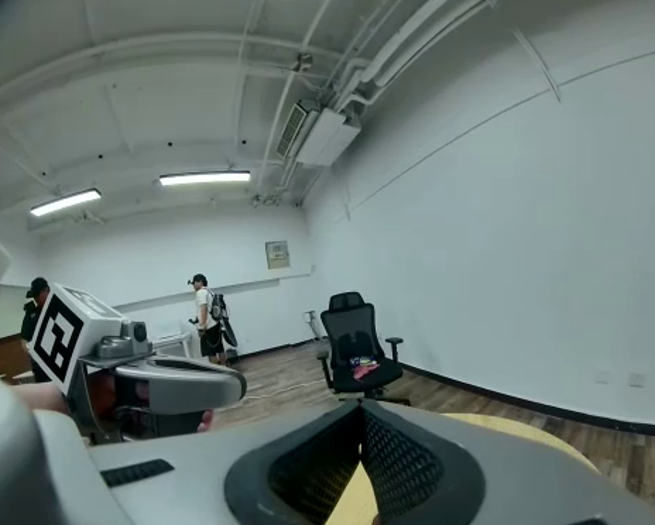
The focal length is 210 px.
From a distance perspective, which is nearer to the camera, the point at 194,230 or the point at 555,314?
the point at 555,314

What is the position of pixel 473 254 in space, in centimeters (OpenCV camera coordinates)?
(111.2, -9.4, 142.0)

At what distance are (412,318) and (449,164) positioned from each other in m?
1.513

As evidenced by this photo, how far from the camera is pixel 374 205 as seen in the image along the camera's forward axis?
2.519m

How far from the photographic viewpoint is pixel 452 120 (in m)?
1.475

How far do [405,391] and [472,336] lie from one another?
33.30 inches

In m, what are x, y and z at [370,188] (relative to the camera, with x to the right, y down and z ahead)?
(0.509, -0.922, 2.572)

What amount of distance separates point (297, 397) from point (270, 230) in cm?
332.4

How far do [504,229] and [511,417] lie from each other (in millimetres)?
1368

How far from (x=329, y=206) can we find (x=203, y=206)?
253.2cm

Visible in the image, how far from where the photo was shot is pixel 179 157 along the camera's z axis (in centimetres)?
282.7

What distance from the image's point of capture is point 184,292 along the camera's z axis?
372.2 centimetres

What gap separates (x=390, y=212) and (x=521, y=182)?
1.350 metres

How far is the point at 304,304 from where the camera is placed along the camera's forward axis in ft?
14.830

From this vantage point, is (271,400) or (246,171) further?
(246,171)

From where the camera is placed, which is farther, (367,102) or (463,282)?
(367,102)

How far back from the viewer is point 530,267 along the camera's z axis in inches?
40.32

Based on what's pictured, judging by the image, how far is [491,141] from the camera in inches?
47.31

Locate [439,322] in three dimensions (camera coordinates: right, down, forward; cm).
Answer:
(103.1, 53.6, 173.4)

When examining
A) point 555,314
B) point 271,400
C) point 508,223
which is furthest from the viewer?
point 271,400

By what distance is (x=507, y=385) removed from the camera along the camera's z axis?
1.099m

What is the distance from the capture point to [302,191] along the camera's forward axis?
14.561 feet

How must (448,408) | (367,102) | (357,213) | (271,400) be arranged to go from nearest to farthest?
(448,408), (367,102), (271,400), (357,213)
